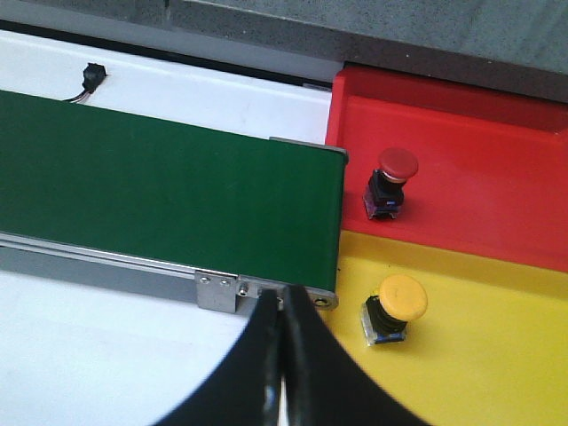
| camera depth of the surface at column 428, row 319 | 40.6 cm |
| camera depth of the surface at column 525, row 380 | 38.0 cm |
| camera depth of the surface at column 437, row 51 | 50.1 cm |
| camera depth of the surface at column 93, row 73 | 54.3 cm |
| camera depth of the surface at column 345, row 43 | 51.2 cm |
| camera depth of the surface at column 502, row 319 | 41.1 cm |
